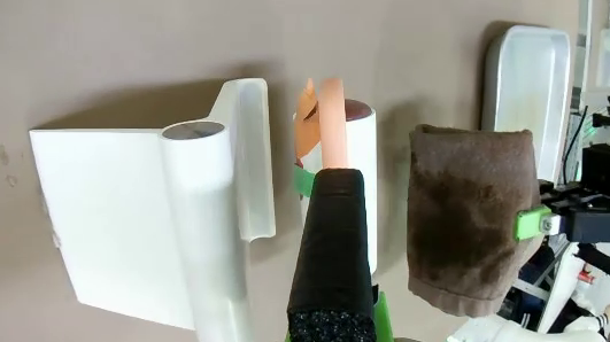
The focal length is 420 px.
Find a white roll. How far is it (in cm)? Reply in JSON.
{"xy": [197, 147], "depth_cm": 13.6}
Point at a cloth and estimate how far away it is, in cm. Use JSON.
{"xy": [472, 178], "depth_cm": 31.0}
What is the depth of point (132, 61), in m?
0.198
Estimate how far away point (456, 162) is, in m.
0.314
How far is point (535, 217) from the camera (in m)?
0.301
